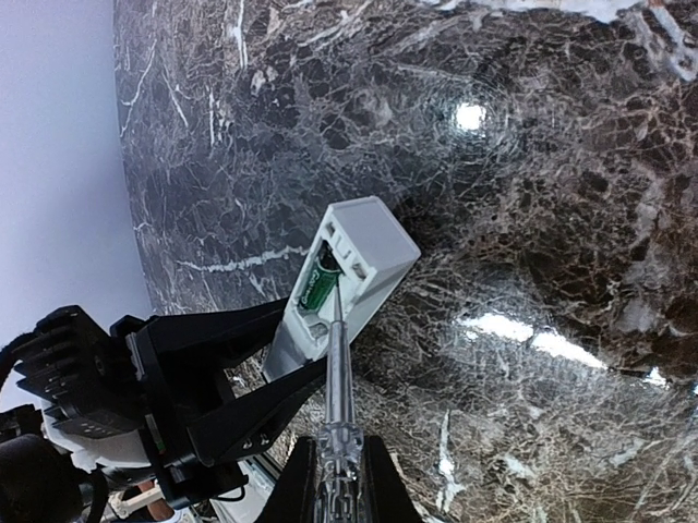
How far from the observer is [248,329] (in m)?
0.175

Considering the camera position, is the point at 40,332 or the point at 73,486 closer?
the point at 40,332

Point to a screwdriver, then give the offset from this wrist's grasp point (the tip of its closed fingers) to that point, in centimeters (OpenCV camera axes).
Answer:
(336, 365), offset (-0.1, -2.2, 1.3)

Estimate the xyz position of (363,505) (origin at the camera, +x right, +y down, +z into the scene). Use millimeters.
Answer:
(5, 47, 61)

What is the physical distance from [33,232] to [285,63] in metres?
0.589

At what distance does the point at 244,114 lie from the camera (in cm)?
20.6

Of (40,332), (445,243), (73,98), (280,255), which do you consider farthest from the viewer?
(73,98)

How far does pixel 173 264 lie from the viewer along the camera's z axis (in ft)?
1.354

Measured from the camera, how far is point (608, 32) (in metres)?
0.066

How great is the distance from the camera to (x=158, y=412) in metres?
0.146

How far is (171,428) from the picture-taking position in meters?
0.143

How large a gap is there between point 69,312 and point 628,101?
16.5 cm

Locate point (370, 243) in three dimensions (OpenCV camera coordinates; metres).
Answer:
(0.010, -0.006, 0.117)

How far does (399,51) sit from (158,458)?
0.637ft

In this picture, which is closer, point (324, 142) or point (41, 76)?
point (324, 142)

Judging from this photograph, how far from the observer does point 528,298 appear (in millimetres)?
108

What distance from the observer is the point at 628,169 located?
0.244ft

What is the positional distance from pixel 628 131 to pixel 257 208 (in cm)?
19.3
